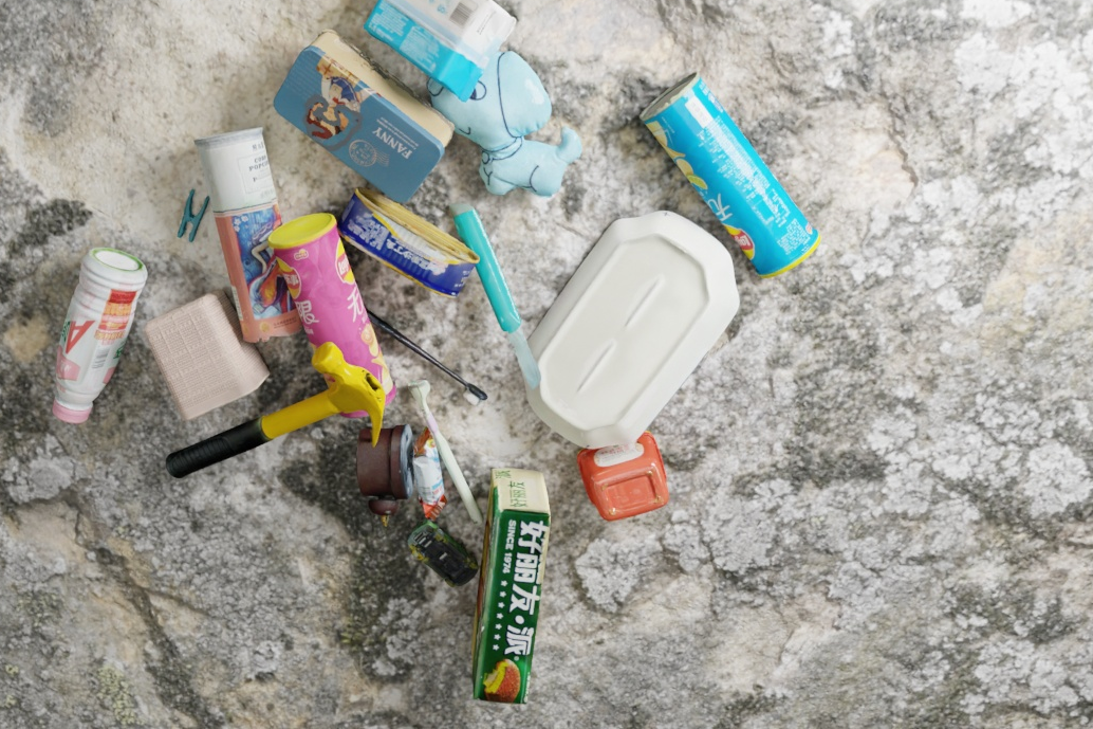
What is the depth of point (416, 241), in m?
0.980
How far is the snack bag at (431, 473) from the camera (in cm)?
108.5
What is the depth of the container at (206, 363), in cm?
104.5
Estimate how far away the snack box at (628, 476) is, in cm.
106.4
